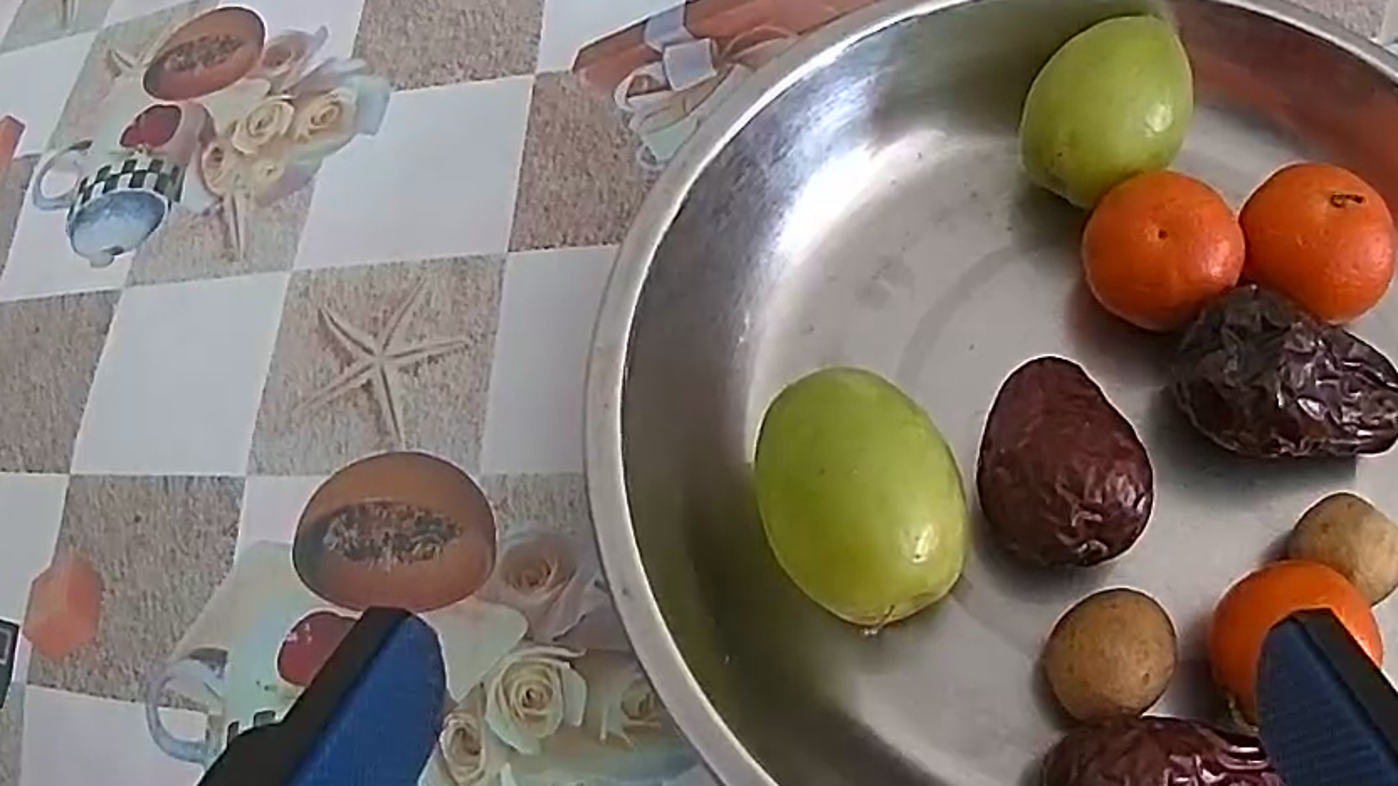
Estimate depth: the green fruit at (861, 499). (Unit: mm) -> 182 mm
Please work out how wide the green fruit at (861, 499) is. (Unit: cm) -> 3.7 cm
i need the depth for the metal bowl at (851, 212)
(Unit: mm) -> 248 mm
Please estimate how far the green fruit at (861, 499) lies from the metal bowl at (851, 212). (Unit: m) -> 0.088 m
